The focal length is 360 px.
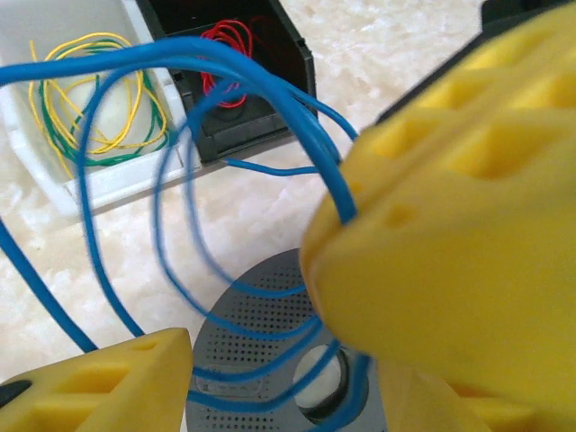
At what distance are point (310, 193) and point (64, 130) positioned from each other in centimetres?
23.1

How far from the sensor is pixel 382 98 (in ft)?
1.33

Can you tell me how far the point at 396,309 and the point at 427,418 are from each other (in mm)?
35

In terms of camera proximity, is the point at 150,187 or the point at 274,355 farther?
the point at 150,187

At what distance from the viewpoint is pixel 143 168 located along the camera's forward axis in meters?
0.30

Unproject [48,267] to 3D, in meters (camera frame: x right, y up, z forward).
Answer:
(-0.199, -0.042, 0.299)

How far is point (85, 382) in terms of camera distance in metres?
0.07

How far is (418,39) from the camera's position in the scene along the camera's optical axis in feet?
1.45

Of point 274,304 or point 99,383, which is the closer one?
point 99,383

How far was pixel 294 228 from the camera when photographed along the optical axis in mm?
345

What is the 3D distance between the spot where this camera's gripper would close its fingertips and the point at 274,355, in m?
0.16

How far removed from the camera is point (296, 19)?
419mm

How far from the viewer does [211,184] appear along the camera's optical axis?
0.34 meters

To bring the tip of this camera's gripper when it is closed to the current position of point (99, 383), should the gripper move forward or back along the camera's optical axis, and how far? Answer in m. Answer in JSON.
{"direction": "back", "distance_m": 0.020}

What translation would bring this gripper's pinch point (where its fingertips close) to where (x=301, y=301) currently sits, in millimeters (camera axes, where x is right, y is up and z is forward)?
(13, -25, 163)

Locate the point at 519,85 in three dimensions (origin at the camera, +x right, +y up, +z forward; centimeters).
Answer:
(3.4, 1.9, 5.0)

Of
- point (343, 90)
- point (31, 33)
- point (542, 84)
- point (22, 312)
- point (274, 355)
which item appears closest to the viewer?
point (542, 84)

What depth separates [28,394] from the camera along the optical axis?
0.201 ft

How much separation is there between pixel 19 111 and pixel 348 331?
30.6 cm

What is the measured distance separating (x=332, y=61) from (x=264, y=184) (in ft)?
0.58

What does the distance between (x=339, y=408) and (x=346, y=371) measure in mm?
30

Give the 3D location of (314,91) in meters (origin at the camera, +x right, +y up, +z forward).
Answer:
(0.030, 0.118, 0.326)

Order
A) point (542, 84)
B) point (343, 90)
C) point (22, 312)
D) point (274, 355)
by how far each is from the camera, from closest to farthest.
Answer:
1. point (542, 84)
2. point (274, 355)
3. point (22, 312)
4. point (343, 90)

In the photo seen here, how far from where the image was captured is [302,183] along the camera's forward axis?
359 millimetres

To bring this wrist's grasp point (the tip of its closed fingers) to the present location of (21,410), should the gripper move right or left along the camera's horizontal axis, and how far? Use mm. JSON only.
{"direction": "left", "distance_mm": 43}

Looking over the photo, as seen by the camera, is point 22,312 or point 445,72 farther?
point 22,312

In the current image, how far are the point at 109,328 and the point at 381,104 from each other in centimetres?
35.7
